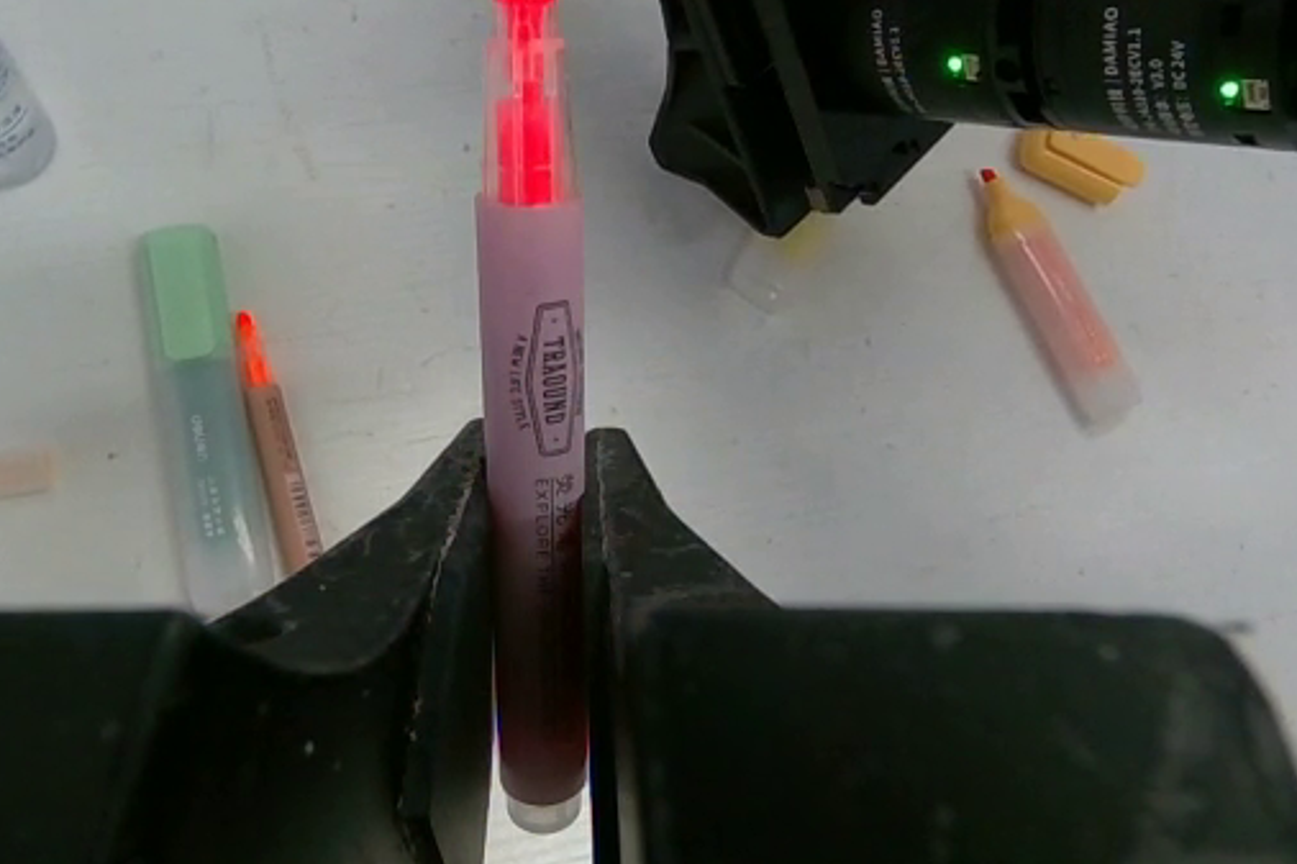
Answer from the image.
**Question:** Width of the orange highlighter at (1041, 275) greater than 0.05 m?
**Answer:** Nope.

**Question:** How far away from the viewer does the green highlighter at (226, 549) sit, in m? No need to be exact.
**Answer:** 0.30 m.

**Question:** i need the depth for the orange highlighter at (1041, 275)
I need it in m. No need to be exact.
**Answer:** 0.37 m.

